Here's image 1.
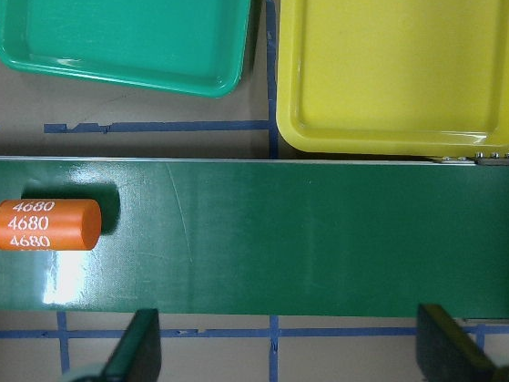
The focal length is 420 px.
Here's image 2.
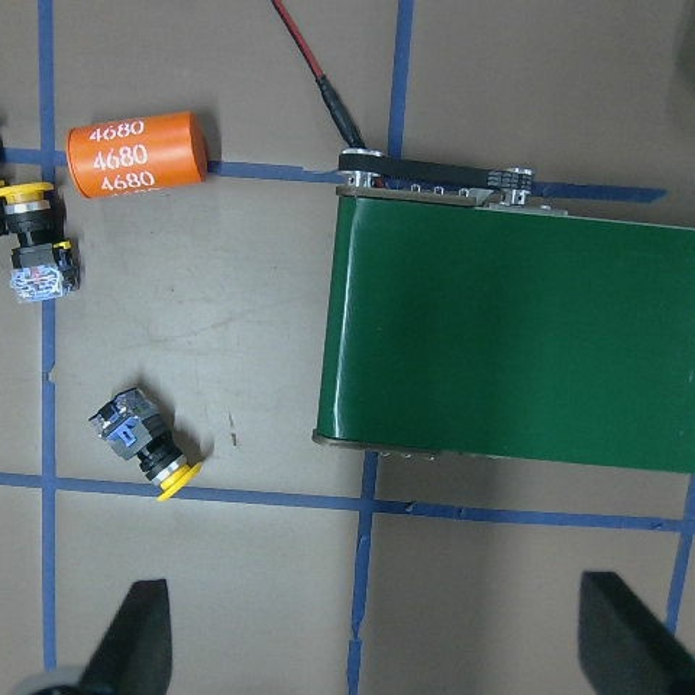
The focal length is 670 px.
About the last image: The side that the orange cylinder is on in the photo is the left.
